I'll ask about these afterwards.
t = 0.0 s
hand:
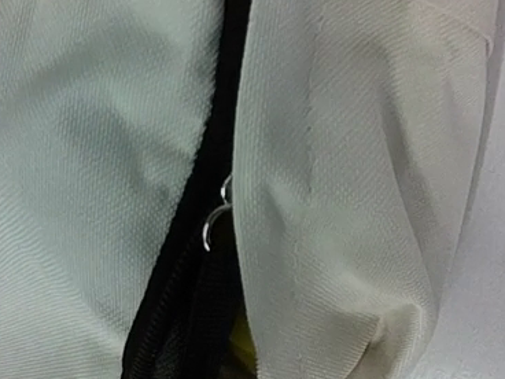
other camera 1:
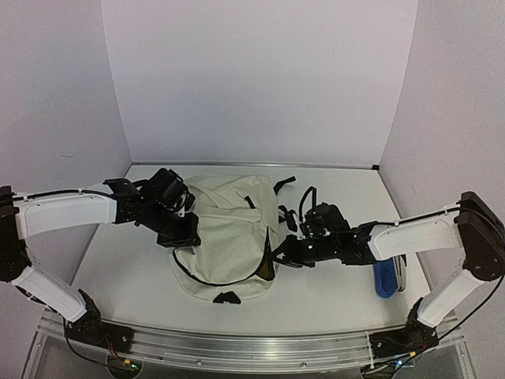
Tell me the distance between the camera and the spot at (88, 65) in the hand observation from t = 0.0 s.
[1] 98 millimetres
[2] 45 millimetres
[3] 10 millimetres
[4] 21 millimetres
1
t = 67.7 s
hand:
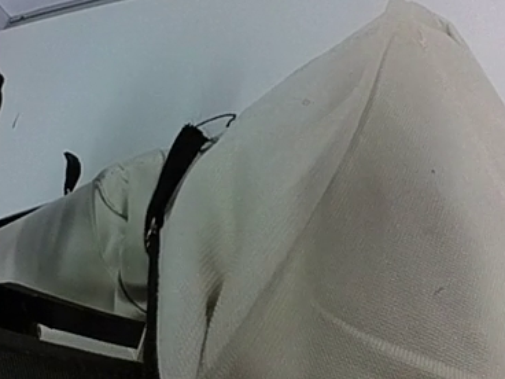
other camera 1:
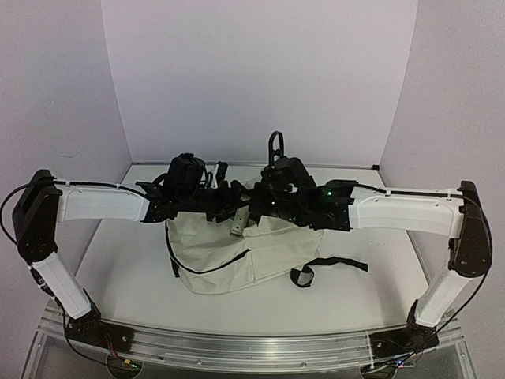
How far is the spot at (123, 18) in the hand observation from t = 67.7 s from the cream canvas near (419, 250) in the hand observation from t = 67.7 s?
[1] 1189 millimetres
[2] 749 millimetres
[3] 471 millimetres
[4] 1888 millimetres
3
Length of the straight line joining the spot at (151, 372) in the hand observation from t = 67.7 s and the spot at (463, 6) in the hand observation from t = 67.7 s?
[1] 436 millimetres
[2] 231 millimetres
1
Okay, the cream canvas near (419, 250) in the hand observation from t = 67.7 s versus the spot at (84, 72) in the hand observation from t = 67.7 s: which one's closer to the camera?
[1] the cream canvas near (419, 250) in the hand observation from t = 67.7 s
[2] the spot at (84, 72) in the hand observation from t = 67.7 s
1
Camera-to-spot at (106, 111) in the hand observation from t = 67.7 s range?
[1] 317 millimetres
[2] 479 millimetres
2
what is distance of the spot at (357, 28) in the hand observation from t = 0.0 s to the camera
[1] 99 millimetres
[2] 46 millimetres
1
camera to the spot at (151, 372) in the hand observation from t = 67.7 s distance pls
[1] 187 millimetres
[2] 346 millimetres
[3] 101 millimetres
3
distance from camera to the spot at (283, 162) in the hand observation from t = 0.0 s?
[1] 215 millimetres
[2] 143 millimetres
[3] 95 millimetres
3
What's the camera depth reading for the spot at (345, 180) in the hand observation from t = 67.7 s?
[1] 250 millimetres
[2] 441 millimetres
1
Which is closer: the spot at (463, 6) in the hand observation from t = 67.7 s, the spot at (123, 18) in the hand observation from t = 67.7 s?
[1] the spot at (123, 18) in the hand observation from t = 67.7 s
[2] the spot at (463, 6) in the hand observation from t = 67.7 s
2
